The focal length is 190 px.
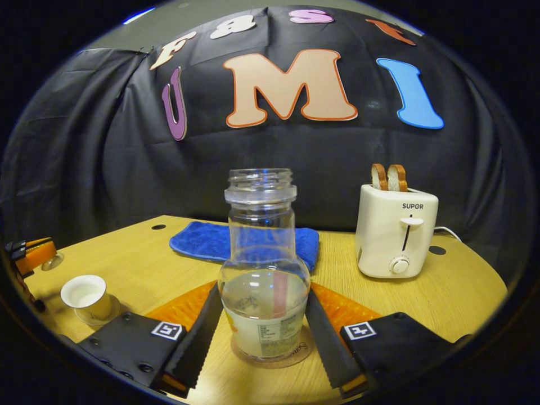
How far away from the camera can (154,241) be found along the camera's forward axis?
0.435 m

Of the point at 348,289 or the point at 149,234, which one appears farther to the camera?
the point at 149,234

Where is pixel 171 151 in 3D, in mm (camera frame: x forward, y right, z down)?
(599, -379, -227)

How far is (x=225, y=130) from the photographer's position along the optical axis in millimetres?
503

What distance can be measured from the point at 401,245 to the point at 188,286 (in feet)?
1.143

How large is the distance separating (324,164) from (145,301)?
19.89 inches

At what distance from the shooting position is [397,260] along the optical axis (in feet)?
0.698

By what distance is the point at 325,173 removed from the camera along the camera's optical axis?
0.444 metres

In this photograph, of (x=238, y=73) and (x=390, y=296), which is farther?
(x=238, y=73)

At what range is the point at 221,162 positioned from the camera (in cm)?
54.0

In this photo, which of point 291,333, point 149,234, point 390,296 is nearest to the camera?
point 291,333

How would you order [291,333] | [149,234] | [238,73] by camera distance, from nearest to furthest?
[291,333], [238,73], [149,234]

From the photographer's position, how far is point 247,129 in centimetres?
47.9

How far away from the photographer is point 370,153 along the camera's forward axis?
388mm

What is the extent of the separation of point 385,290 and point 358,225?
198mm

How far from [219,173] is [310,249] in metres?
0.389

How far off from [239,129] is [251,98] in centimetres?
11.6

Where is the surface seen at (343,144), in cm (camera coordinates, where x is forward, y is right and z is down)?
(40.6, 18.7, -16.6)

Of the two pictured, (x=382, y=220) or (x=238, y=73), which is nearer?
(x=382, y=220)

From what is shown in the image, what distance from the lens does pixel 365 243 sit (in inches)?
10.42

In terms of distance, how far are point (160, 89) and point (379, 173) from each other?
0.933 meters

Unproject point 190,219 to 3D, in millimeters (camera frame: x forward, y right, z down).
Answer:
(654, -313, 75)

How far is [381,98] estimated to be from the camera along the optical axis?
328 mm
